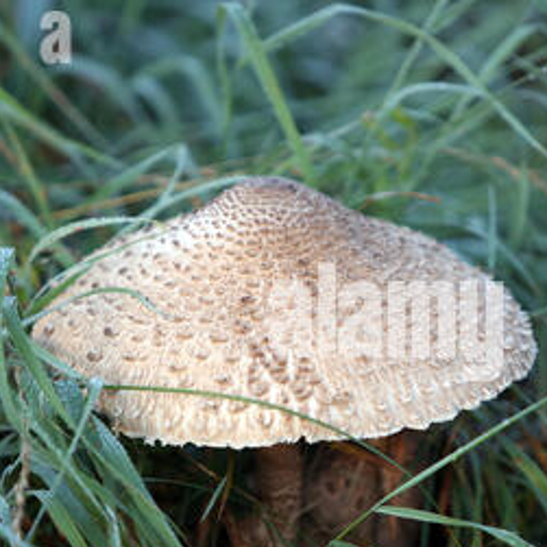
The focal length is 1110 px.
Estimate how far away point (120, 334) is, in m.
0.335
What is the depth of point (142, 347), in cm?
33.0
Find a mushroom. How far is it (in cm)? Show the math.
Pixel: (286, 343)
Edge pixels: (33, 330), (535, 356)
Apparent size = √((535 - 33)² + (356 - 330)²) = 503 px
Actual size ≈ 15.3 cm
Distance = focal length · actual size / apparent size = 1110 · 15.3 / 503 = 33.8 cm
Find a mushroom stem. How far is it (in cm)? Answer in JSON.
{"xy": [282, 489], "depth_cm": 38.5}
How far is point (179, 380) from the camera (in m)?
0.322
